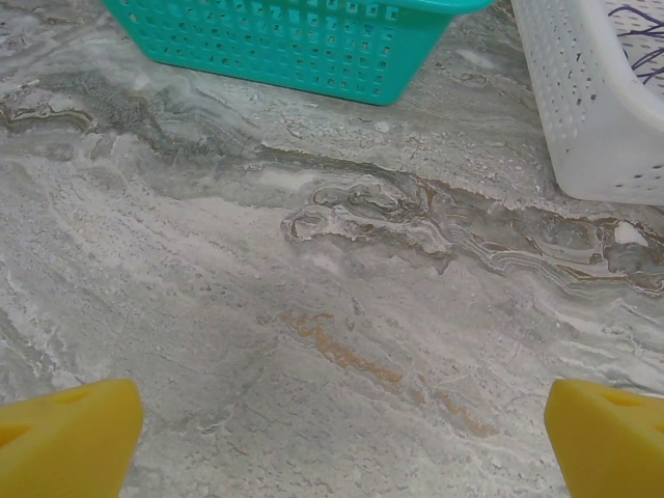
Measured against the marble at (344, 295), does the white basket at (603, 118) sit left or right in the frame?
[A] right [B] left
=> A
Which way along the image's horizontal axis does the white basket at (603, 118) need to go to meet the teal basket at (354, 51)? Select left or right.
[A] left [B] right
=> A
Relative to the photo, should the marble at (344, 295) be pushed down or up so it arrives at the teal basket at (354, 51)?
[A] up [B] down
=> A
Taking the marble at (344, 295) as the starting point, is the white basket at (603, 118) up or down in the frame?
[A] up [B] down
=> A
